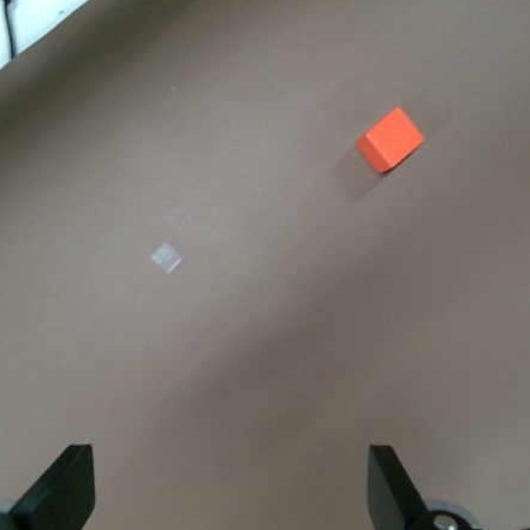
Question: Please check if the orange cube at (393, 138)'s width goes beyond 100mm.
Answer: No.

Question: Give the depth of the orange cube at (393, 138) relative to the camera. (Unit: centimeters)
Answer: 51.7cm.

